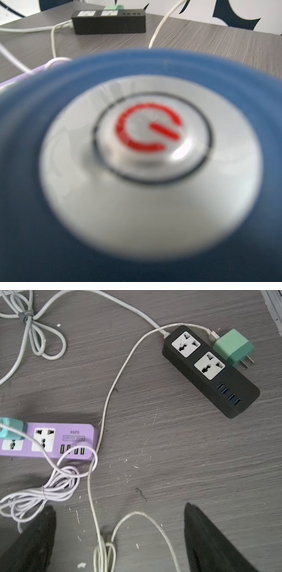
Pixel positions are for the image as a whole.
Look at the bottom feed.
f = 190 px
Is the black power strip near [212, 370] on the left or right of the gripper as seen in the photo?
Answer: right
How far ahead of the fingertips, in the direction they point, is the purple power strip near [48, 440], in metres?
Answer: 0.176 metres
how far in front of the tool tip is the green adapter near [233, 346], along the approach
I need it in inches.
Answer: 10.1 inches
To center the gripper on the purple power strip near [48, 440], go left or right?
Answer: left
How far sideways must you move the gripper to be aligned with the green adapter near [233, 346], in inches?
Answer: 6.9 inches to the right
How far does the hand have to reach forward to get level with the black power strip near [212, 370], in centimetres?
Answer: 22.7 centimetres
